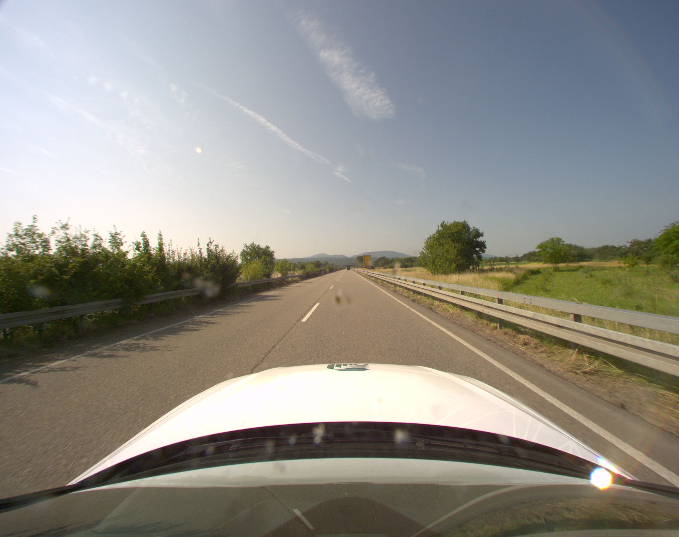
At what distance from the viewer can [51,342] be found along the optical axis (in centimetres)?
596

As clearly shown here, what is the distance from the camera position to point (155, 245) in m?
9.78

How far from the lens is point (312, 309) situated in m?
9.65

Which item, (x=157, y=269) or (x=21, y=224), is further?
(x=157, y=269)

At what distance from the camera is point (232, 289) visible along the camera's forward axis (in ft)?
45.9

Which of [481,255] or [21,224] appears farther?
[481,255]

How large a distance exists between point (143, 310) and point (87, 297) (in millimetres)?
2081

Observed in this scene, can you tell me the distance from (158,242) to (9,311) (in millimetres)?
4636

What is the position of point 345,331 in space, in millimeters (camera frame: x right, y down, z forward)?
(29, 1529, 6119)

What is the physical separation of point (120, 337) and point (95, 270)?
211cm

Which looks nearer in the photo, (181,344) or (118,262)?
(181,344)

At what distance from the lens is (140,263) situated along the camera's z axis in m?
7.77

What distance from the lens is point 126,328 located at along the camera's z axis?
7.45m

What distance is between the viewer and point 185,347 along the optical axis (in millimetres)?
5129

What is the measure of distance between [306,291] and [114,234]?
10723mm

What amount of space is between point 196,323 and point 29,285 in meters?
3.41

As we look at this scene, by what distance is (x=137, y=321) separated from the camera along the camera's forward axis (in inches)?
319

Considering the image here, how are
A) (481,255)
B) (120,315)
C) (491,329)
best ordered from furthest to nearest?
(481,255)
(120,315)
(491,329)

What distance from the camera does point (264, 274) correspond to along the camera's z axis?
22.0m

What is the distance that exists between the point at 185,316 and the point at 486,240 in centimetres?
5850

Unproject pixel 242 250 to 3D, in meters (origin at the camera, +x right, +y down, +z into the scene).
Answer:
(-31.15, -5.07, 78.21)

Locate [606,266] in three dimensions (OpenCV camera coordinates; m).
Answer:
(56.88, -0.10, 55.10)

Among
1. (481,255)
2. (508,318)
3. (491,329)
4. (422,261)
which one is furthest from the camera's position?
(481,255)
